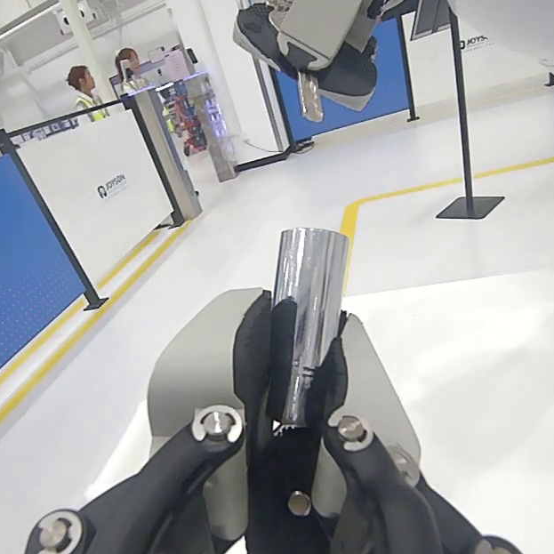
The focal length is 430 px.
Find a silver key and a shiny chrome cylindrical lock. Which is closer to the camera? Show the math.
Silver key: pixel (308, 86), depth ≈ 15.0 cm
Shiny chrome cylindrical lock: pixel (312, 256), depth ≈ 11.5 cm
Compare the depths: 11.5 < 15.0
Closer: shiny chrome cylindrical lock
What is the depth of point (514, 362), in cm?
51.0
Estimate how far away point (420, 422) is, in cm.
48.3
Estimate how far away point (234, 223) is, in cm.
358.0
